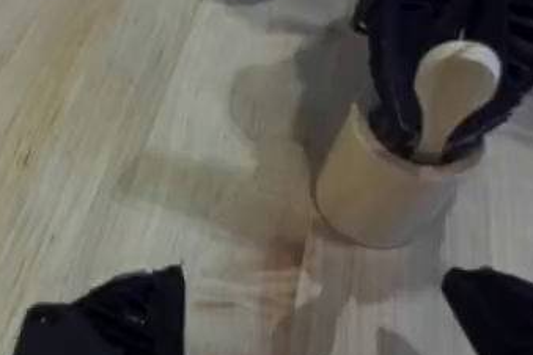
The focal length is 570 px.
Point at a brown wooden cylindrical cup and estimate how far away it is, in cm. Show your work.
Position in the image: (384, 195)
Edge pixels: (328, 154), (445, 208)
Apparent span = sqrt((445 - 328)^2 + (208 - 154)^2) = 129 px
Real span: about 5.8 cm
Distance = focal length * real span / apparent span = 570 * 5.8 / 129 = 25.6 cm
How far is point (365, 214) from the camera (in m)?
0.265
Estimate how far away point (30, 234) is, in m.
0.269
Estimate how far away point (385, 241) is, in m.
0.276
